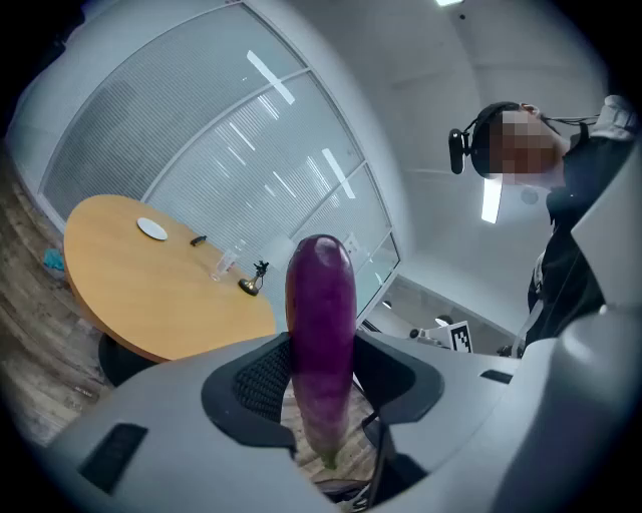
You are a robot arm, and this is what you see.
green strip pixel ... Green strip not visible.
